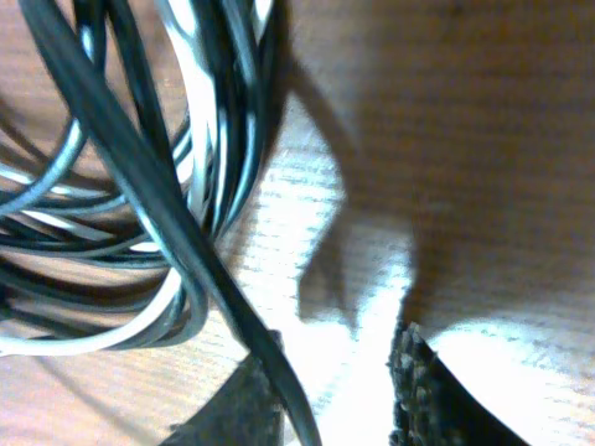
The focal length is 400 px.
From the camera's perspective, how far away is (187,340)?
12.2 cm

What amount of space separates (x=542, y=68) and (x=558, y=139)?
0.013 m

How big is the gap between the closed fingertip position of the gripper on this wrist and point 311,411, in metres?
0.030

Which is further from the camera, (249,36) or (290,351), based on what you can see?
(290,351)

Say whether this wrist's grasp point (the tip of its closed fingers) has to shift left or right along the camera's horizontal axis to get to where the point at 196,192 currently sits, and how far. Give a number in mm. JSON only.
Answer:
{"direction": "left", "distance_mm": 29}

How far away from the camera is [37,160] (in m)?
0.113

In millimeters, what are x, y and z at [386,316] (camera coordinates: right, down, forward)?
(22, 23, 97)

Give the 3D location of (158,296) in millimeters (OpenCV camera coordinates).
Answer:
(-38, 20, 114)

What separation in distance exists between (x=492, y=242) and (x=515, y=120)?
25mm

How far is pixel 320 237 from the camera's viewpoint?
0.308 feet

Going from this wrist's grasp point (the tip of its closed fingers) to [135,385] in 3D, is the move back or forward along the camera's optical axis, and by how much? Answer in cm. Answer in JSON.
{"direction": "forward", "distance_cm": 4.7}

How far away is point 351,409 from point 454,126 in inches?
3.25

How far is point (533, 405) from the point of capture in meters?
0.093

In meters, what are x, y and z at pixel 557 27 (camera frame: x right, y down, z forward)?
(0.043, -0.032, 0.063)

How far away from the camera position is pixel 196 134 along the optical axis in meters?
0.086

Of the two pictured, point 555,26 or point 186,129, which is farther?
point 186,129

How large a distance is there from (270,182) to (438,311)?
0.160ft

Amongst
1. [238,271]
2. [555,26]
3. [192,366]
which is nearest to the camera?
[555,26]

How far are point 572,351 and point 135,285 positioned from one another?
0.376ft

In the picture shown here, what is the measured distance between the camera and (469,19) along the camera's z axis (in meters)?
0.067

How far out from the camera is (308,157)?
87 mm

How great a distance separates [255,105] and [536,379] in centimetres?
8.8

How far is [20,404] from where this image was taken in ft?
0.571

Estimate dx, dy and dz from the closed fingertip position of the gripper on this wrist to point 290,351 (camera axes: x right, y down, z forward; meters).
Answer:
(-0.009, 0.001, 0.017)

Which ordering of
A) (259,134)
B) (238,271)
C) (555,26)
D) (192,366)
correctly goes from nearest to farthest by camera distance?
(555,26) < (259,134) < (238,271) < (192,366)

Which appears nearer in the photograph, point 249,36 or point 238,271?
point 249,36

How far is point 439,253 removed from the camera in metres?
0.085
